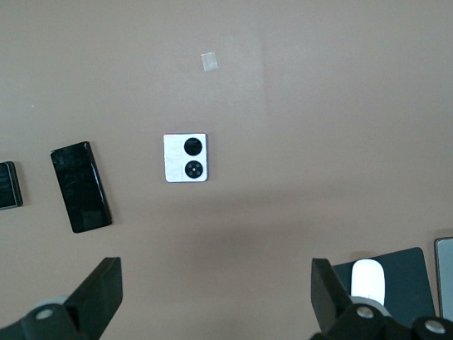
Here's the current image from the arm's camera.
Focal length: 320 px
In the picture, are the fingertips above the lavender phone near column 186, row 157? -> Nope.
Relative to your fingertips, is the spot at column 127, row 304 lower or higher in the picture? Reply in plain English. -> In the picture, the spot at column 127, row 304 appears lower than the fingertips.
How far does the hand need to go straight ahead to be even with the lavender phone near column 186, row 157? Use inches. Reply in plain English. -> Projected onto the approach axis, the distance from the fingertips to the lavender phone near column 186, row 157 comes to 16.0 inches.
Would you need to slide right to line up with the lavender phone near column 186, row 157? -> Nope.
